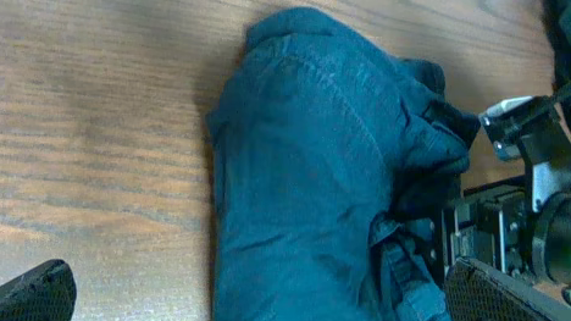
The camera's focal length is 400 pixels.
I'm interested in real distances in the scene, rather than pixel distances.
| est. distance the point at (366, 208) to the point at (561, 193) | 129 mm |
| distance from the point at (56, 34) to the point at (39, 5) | 26 mm |
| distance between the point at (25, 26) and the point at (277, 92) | 192 mm |
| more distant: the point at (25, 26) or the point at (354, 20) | The point at (354, 20) |
